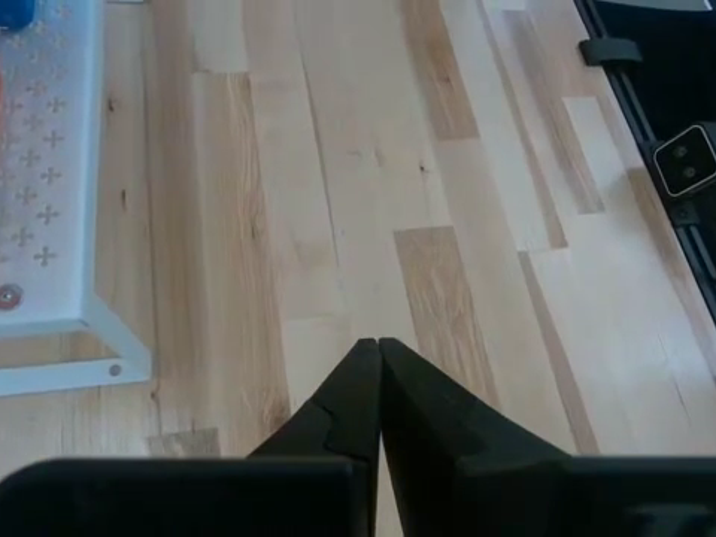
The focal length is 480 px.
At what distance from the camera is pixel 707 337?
14.41 inches

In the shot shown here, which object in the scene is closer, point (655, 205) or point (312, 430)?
point (312, 430)

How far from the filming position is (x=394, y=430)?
0.282ft

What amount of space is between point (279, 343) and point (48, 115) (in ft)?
0.583

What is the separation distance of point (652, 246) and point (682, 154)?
74 mm

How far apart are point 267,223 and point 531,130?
235 millimetres

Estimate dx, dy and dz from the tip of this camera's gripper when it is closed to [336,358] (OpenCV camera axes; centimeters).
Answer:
(-1.9, 3.7, 19.8)

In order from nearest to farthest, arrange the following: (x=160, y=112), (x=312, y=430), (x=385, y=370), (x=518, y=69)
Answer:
1. (x=312, y=430)
2. (x=385, y=370)
3. (x=160, y=112)
4. (x=518, y=69)

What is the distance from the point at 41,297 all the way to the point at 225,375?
0.148 m

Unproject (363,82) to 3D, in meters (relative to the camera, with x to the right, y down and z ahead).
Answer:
(0.004, -0.151, 0.394)

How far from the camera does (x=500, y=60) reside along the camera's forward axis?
0.432 meters

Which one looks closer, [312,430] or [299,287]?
[312,430]

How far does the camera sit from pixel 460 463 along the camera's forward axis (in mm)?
57

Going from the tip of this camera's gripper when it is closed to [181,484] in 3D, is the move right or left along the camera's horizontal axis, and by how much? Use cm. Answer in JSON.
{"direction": "left", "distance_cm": 1.8}

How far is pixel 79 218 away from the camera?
169 millimetres

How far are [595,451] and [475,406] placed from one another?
0.298 metres

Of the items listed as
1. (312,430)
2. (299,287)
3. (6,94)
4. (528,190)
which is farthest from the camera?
(528,190)

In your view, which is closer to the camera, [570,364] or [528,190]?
[570,364]

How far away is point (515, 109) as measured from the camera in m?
0.413

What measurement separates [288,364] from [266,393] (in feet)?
0.072

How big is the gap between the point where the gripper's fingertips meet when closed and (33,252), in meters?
0.131

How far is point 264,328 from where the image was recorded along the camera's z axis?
30.6cm

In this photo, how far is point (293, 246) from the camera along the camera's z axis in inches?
12.99

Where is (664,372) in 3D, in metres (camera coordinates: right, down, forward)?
(0.217, 0.074, 0.349)

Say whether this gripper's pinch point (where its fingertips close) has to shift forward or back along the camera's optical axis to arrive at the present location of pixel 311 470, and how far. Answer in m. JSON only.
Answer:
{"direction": "back", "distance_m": 0.075}

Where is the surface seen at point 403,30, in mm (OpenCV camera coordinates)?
(39, -207, 423)

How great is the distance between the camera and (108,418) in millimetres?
269
